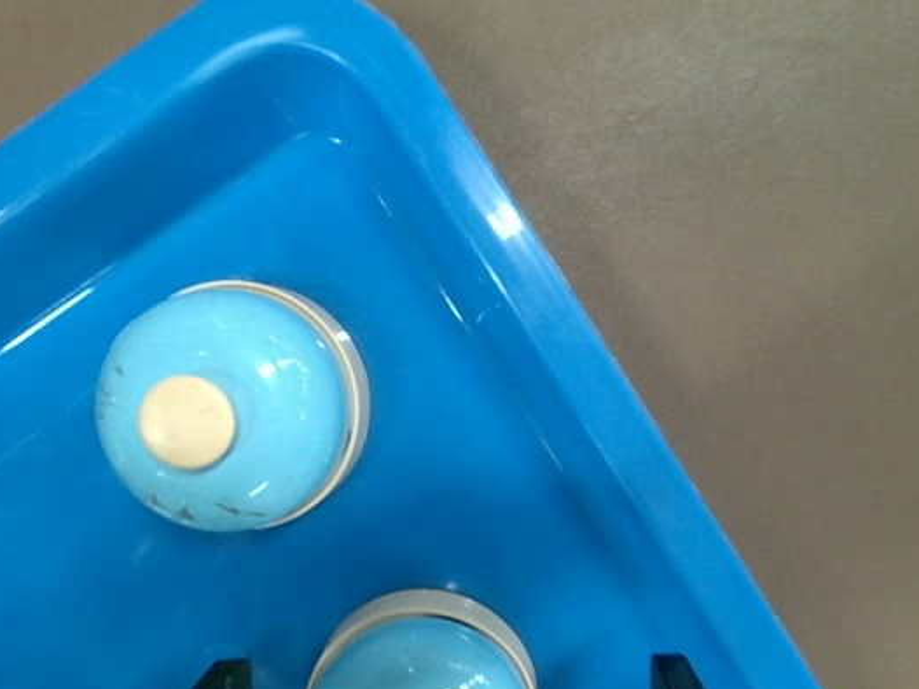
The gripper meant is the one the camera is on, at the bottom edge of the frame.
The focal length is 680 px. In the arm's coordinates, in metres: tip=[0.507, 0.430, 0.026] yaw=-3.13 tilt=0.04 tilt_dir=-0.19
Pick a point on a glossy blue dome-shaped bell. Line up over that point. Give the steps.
Glossy blue dome-shaped bell: at (234, 385)
Where the gripper would land: (452, 668)
Error right in the picture: about -0.046 m
Error up in the picture: about 0.070 m
Picture right, in the arm's axes = (cos(yaw), sin(yaw)) = (cos(-3.13), sin(-3.13)) = (-1.000, -0.012)
Picture up, in the arm's axes = (-sin(yaw), cos(yaw)) = (0.012, -1.000)
Move = error right * picture right + error up * picture up = -0.046 * (-1.000, -0.012) + 0.070 * (0.012, -1.000) = (0.047, -0.069) m
Goal = tip + move = (0.507, 0.430) + (0.047, -0.069) = (0.554, 0.361) m
Distance to move = sqrt(0.047^2 + (-0.069)^2) = 0.083 m
Lined up before moving (within 0.02 m)? 0.083 >= 0.02, so no
